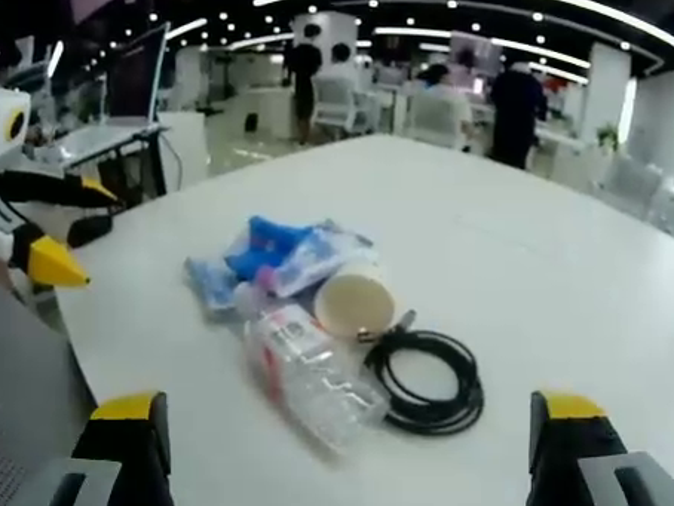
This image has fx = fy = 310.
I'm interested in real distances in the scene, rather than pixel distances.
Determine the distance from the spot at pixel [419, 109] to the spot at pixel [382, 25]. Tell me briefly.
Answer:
Roughly 435cm.
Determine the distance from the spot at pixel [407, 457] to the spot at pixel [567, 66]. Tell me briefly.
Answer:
Roughly 708cm.
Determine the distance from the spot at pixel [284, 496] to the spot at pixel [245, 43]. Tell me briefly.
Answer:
Roughly 662cm.
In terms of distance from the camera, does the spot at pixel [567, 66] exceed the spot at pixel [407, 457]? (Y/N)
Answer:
Y.
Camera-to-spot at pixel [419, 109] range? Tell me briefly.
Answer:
233cm.
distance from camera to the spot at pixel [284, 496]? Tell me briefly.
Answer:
That's 16cm.
